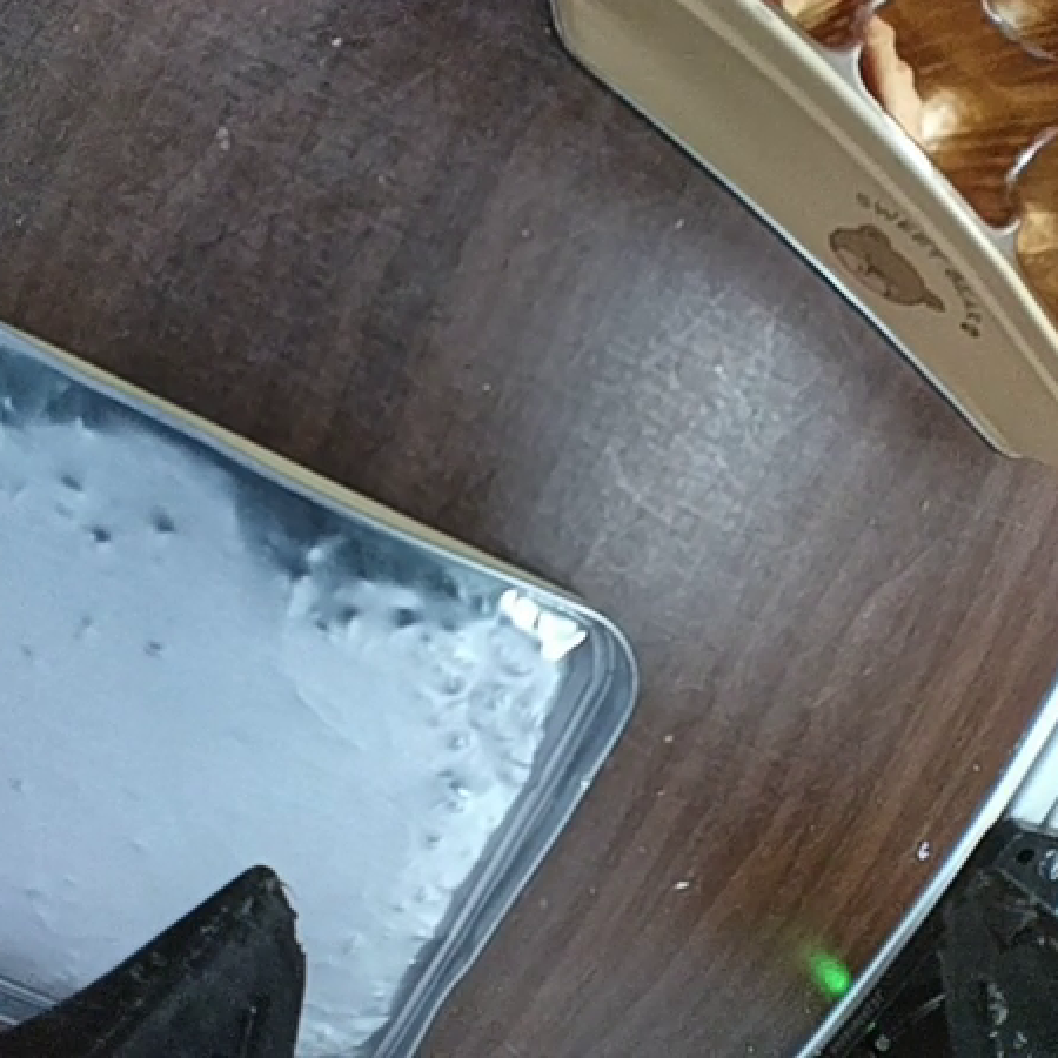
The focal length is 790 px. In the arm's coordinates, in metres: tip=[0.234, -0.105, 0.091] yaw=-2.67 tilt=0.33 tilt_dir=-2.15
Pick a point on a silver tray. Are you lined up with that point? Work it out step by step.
Silver tray: at (153, 664)
Spot straight below the gripper: (514, 665)
Error right in the image ≈ -0.080 m
Error up in the image ≈ 0.007 m
Image right, in the arm's axes = (cos(yaw), sin(yaw)) = (cos(-2.67), sin(-2.67)) = (-0.891, -0.454)
Image up, in the arm's axes = (-sin(yaw), cos(yaw)) = (0.454, -0.891)
Move = error right × image right + error up × image up = -0.080 × (-0.891, -0.454) + 0.007 × (0.454, -0.891) = (0.074, 0.030) m
New position = tip + move = (0.234, -0.105) + (0.074, 0.030) = (0.308, -0.075) m
Length of the move = √(0.074² + 0.030²) = 0.080 m
Lined up (within 0.02 m)? 0.080 ≥ 0.02, so no
